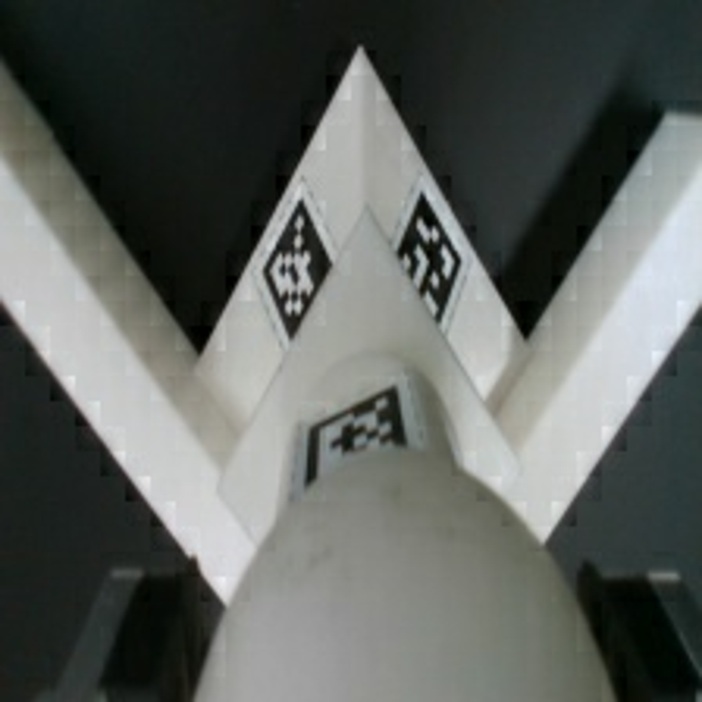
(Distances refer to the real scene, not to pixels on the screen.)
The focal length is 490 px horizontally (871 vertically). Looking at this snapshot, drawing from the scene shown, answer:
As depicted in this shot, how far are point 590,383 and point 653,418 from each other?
0.06 m

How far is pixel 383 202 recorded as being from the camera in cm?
16.0

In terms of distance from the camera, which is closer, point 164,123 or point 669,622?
point 669,622

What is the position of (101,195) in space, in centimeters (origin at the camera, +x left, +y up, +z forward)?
(8.9, 3.0, 17.5)

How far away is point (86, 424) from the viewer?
189 mm

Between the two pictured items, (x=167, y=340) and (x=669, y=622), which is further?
(x=167, y=340)

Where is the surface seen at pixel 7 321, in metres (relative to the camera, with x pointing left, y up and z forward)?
(0.128, 0.005, 0.182)

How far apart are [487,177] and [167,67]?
0.370 feet

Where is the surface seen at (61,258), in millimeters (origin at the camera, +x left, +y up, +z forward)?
(90, 15, 152)

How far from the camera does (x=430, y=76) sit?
0.561ft

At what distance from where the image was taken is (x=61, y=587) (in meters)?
0.20

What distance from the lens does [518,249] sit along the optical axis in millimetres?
182

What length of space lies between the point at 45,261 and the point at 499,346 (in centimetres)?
14.7

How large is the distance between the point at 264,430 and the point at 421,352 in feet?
0.13

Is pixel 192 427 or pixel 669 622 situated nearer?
pixel 669 622

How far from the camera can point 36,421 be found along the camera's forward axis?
0.19 metres

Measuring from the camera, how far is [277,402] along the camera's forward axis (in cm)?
12.1

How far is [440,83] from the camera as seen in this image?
17.2cm

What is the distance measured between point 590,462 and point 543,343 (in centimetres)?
2.8

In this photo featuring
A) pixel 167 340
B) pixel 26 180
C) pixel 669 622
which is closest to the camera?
pixel 669 622

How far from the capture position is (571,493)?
0.16 metres

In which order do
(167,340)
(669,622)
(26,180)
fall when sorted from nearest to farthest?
(669,622), (26,180), (167,340)
